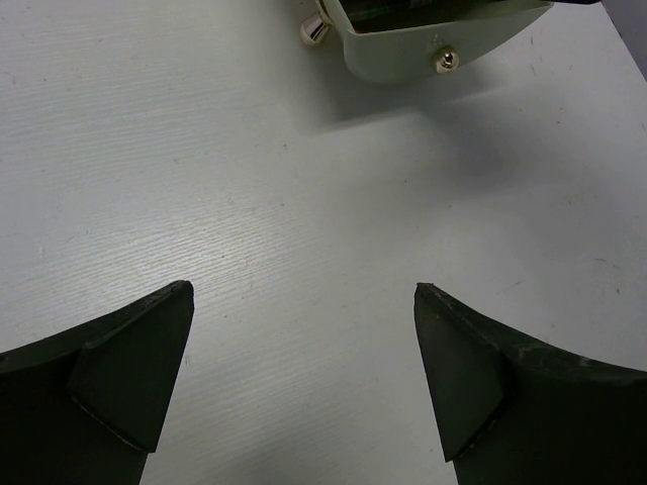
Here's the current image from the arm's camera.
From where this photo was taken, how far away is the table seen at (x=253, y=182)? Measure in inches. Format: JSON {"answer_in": 12.7}
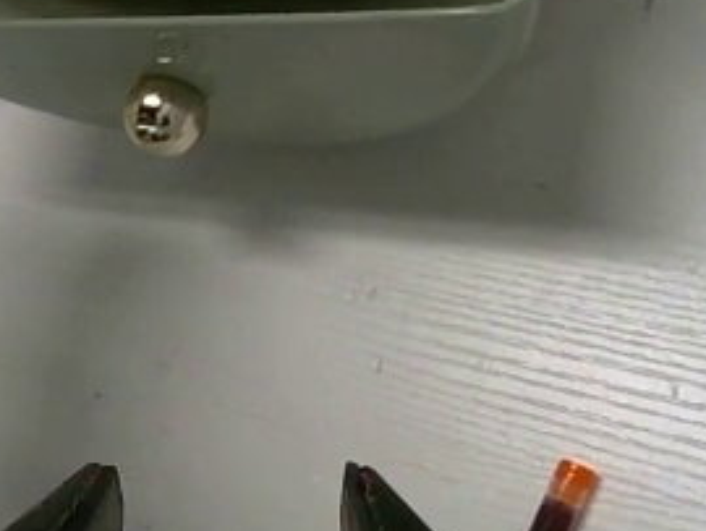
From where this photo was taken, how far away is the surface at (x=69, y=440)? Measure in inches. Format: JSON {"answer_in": 13.3}
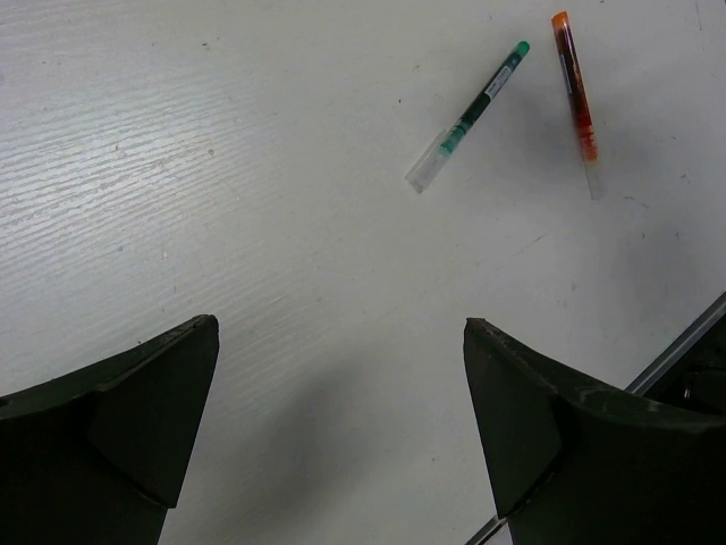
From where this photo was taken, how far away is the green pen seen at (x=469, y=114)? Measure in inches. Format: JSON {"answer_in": 11.4}
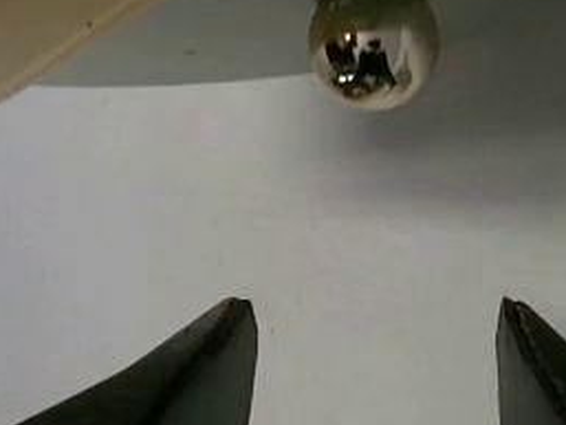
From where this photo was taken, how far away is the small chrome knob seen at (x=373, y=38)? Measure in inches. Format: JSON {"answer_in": 5.7}
